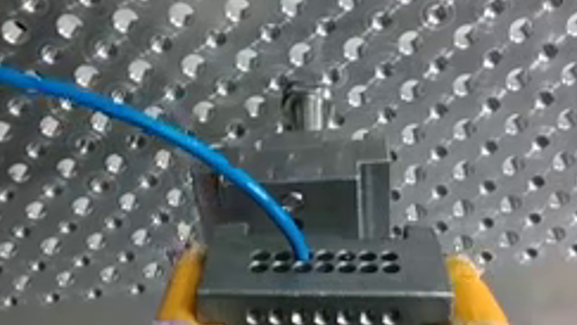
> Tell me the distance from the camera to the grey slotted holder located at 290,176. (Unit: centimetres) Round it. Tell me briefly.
Around 15 cm.
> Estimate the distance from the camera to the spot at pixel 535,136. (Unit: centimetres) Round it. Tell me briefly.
Estimated at 28 cm.
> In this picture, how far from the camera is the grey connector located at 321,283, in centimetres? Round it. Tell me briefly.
Depth: 13 cm.
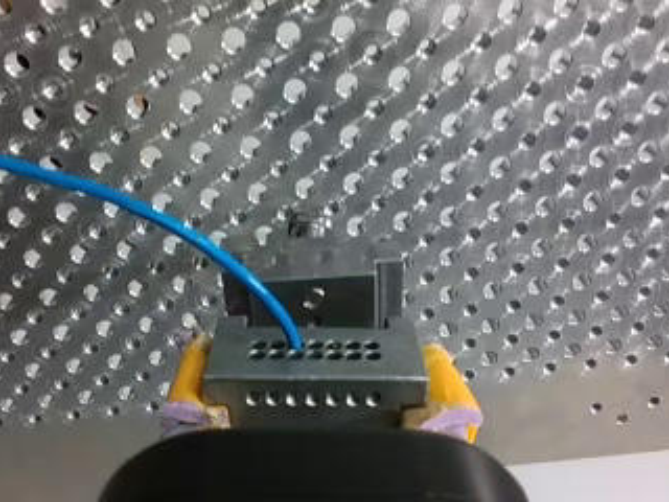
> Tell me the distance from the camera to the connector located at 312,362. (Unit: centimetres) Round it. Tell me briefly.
Around 13 cm.
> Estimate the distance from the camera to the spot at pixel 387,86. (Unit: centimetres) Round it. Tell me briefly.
Estimated at 24 cm.
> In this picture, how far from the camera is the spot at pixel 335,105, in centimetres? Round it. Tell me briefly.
Depth: 25 cm.
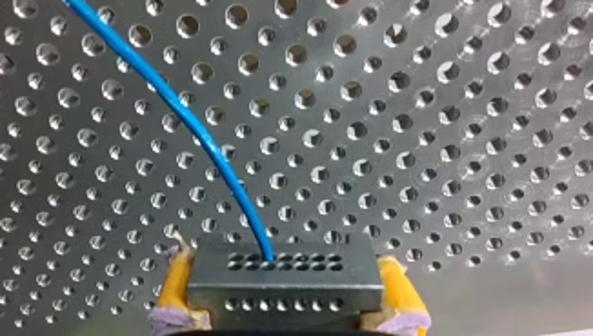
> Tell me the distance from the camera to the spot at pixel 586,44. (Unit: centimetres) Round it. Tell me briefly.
Around 23 cm.
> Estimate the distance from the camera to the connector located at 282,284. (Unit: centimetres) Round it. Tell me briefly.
Estimated at 12 cm.
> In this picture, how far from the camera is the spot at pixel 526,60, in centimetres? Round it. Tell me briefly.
Depth: 23 cm.
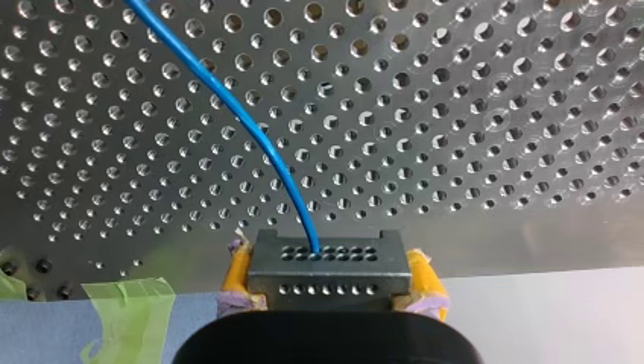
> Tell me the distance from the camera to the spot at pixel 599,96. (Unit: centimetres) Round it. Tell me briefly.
Around 24 cm.
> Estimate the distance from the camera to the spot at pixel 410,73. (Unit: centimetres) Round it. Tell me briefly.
Estimated at 24 cm.
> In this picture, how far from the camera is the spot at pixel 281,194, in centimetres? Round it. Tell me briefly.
Depth: 29 cm.
